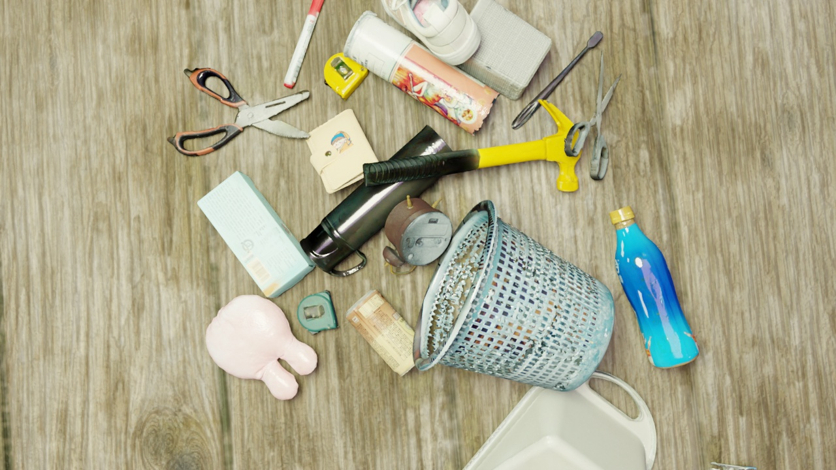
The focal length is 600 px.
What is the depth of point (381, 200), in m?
0.808
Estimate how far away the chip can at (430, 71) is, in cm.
83.0
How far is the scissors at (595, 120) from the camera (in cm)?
81.7
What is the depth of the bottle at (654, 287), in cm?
80.7
